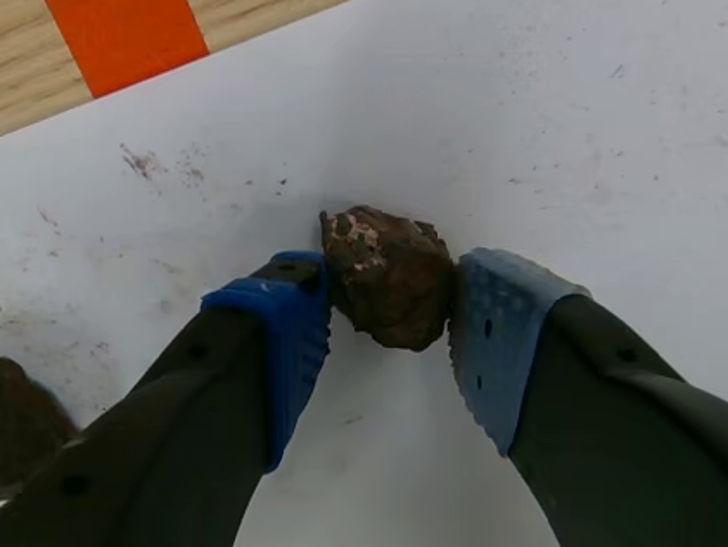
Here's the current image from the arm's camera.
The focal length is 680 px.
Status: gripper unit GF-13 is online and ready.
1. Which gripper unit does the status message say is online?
The status message says unit GF-13 is online.
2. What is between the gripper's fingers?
A rough brown rock
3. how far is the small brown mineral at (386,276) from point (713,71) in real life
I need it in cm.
6.3 centimetres
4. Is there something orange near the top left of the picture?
Yes, there is.
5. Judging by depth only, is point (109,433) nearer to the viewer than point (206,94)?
yep
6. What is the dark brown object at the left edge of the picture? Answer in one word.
Rock
